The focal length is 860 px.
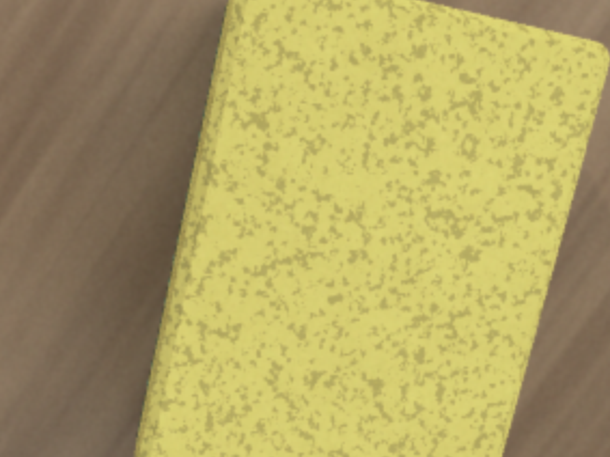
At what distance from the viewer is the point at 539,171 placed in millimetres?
153

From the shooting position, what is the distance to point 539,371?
201mm

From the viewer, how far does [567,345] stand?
7.91 inches

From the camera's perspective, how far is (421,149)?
0.491 ft

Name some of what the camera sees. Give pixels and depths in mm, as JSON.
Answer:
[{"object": "sponge", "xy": [358, 272], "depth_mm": 151}]

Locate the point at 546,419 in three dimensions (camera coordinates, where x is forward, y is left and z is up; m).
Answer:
(0.202, -0.055, -0.044)

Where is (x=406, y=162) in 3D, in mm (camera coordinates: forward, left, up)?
(150, -17, 11)

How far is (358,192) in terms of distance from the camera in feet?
0.489

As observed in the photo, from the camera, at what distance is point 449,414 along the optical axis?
157 mm

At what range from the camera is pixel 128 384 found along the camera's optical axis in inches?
7.35

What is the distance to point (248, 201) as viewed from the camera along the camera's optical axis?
14.6cm
